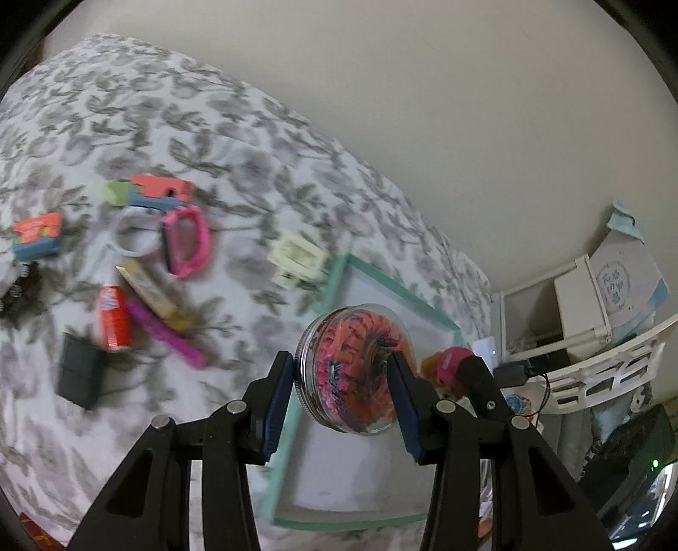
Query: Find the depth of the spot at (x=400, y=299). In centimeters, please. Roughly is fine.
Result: Roughly 35 cm
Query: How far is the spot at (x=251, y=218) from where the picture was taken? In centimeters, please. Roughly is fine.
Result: Roughly 27 cm
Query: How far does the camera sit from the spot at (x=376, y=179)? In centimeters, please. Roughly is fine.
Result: Roughly 44 cm
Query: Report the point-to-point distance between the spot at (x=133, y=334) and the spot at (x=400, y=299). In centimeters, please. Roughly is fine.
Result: Roughly 32 cm
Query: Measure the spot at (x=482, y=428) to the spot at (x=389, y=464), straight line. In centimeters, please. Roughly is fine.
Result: Roughly 26 cm
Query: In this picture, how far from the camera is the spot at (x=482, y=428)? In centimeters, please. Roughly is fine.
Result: Roughly 7 cm
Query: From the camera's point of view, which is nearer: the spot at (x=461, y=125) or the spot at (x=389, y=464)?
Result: The spot at (x=389, y=464)
